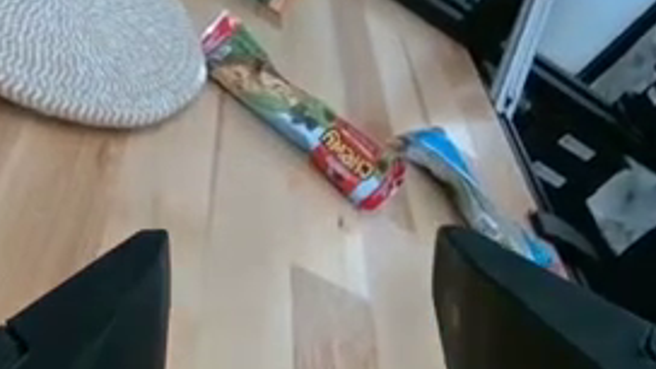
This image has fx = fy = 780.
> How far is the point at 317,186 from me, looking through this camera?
About 42.1 cm
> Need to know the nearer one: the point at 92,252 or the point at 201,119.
The point at 92,252
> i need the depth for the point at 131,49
About 37.9 cm
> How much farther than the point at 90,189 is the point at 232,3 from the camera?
About 21.5 cm
